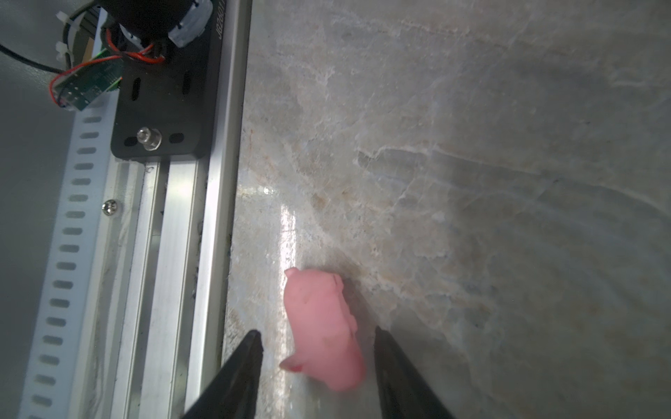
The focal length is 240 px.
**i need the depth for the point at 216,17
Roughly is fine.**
Roughly 6 inches from the viewpoint.

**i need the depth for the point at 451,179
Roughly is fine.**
Roughly 5 inches from the viewpoint.

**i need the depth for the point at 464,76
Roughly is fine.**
Roughly 5 inches from the viewpoint.

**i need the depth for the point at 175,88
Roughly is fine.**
Roughly 6 inches from the viewpoint.

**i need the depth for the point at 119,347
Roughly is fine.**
Roughly 6 inches from the viewpoint.

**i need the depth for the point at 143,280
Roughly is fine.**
Roughly 6 inches from the viewpoint.

